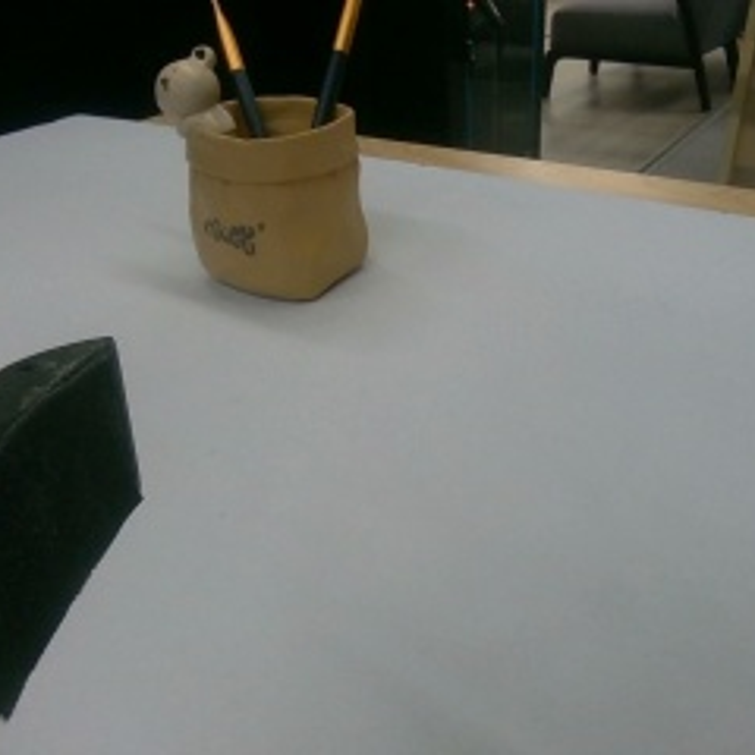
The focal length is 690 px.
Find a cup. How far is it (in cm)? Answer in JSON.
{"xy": [275, 187], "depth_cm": 29.0}
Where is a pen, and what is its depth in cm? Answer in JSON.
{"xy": [231, 55], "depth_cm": 32.7}
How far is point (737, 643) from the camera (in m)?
0.164
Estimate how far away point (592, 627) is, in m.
0.171
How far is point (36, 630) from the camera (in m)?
0.069
